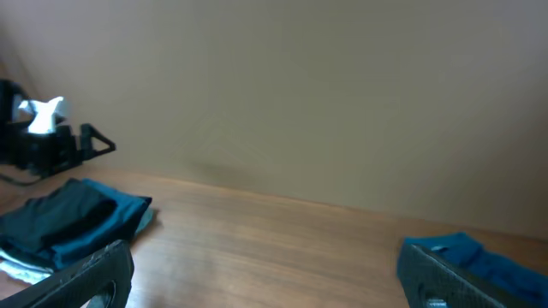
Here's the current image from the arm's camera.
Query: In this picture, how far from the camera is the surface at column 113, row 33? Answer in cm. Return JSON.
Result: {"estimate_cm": 69.2}
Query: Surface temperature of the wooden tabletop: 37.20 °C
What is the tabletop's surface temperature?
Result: 37.20 °C
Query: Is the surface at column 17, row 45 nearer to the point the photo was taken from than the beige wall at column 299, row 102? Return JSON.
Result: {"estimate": false}
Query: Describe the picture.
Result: A wooden tabletop against a plain wall, with folded dark and blue cloth on the left, another blue cloth on the right, a black device at the left edge and black gripper fingers in the bottom corners.
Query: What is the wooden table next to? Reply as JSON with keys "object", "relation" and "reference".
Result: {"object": "wooden table", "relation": "next to", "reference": "wall"}
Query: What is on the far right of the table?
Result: a blue cloth
